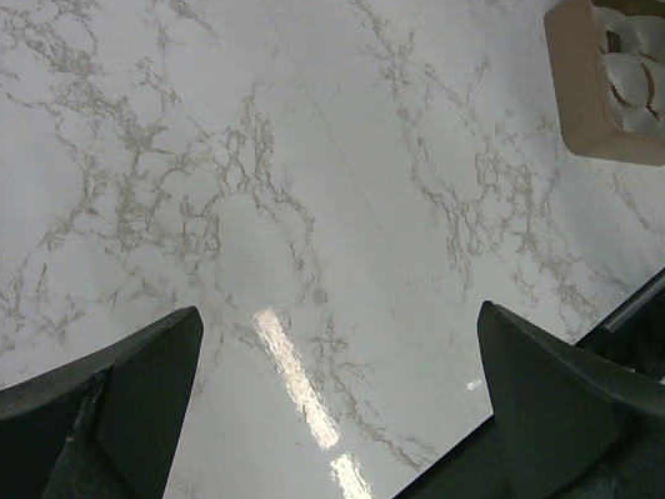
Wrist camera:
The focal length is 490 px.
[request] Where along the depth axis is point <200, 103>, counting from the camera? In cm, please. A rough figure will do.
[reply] Approximately 39 centimeters
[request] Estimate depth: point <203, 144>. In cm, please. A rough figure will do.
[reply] Approximately 38 centimeters
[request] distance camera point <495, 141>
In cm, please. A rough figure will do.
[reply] Approximately 50 centimeters
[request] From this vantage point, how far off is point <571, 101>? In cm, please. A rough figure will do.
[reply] Approximately 53 centimeters
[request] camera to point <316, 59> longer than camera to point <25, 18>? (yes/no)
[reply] Yes
